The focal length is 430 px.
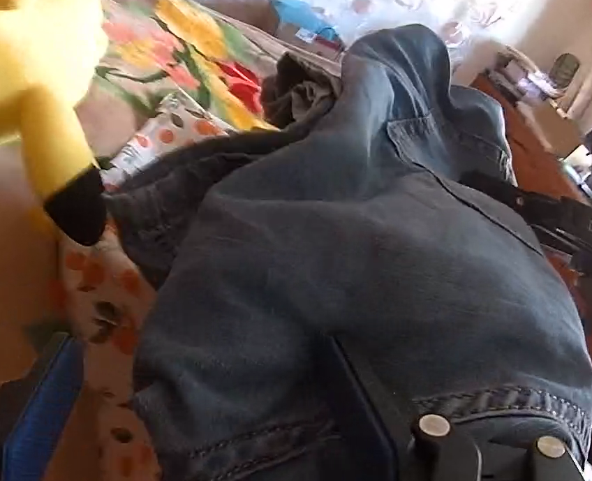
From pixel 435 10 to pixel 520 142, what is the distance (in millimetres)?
727

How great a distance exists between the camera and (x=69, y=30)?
40.0cm

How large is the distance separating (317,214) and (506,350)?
69mm

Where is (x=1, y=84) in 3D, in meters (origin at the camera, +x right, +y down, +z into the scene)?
(-0.261, -0.146, 0.306)

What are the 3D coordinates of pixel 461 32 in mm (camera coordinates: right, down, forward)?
(880, -1006, 1870)

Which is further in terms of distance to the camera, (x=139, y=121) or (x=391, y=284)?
(x=139, y=121)

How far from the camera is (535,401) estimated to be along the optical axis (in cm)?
10.2

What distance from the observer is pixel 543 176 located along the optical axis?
5.529 ft

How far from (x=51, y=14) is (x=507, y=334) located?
19.79 inches

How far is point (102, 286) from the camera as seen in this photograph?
1.075 ft

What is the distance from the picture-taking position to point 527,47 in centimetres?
196.5

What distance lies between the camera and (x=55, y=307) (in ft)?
1.096

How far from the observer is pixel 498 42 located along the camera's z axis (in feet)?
6.349

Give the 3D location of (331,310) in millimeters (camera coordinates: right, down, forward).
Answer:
(9, 18, 110)

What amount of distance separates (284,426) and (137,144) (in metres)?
0.475

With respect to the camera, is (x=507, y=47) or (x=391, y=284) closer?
(x=391, y=284)

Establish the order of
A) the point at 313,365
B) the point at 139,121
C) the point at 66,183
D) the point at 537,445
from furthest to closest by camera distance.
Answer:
the point at 139,121
the point at 66,183
the point at 313,365
the point at 537,445

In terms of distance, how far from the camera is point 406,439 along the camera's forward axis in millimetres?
76

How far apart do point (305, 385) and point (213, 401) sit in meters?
0.024

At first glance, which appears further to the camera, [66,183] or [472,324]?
[66,183]

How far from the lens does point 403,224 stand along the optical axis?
0.129 m

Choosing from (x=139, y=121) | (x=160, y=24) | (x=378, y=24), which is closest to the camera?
(x=139, y=121)

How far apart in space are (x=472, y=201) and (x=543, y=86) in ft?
7.198
